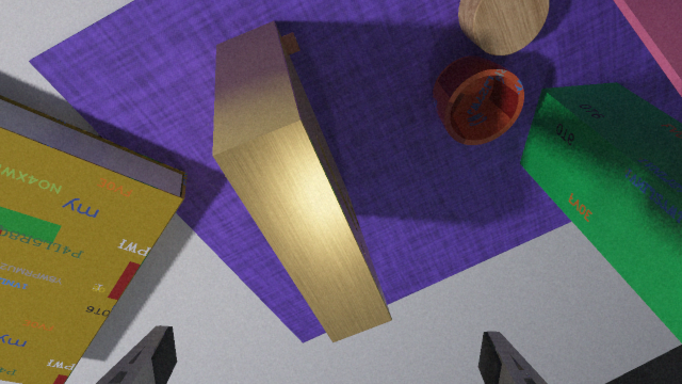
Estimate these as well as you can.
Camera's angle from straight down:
39 degrees
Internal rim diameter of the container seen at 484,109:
4.6 cm
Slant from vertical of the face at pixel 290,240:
90 degrees
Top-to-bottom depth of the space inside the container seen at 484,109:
2.8 cm
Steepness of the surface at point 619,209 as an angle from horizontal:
90 degrees
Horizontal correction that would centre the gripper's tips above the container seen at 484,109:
12.8 cm
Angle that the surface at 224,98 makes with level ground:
90 degrees
